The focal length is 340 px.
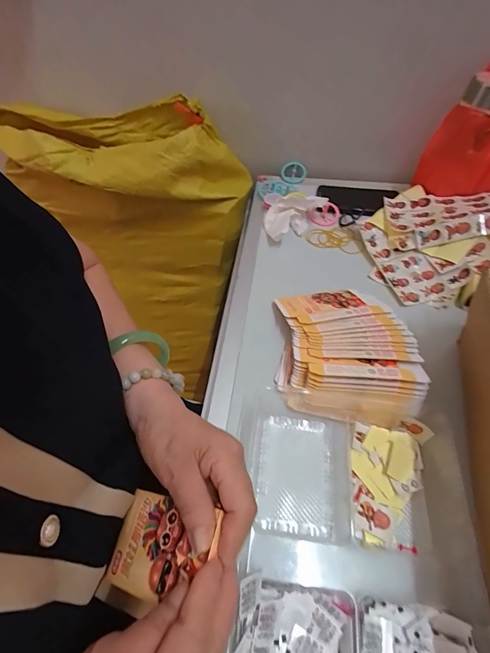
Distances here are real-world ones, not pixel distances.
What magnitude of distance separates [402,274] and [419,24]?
37.6 centimetres

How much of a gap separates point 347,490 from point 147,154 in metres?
0.579

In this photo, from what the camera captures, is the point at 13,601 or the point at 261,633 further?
the point at 261,633

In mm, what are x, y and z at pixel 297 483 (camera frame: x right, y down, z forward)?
(58, 173, 369)

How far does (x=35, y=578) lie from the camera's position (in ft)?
0.613

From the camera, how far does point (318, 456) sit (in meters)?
0.379

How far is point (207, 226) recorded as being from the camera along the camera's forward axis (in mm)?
686

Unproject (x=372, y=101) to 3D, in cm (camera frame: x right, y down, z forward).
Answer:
(15.2, -26.8, 41.3)

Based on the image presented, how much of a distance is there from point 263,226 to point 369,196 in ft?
0.741

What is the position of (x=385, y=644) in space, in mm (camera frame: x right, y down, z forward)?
(113, 256, 267)

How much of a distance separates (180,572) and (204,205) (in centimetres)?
58.7

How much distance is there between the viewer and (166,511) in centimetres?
25.8

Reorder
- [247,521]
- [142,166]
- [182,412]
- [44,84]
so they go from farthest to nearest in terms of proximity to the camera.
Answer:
1. [44,84]
2. [142,166]
3. [182,412]
4. [247,521]

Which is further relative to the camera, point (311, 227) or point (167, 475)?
point (311, 227)

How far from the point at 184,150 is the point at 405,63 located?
373 millimetres

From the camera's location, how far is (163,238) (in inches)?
28.32

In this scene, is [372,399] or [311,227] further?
[311,227]

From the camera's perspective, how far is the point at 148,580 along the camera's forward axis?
23.5 cm

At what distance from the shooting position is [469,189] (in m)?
0.585

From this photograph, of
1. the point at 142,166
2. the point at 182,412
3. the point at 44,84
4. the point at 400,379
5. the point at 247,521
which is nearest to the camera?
the point at 247,521

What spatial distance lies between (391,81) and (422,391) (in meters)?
0.326

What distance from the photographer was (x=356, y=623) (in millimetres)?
267

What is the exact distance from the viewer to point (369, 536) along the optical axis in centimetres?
33.0
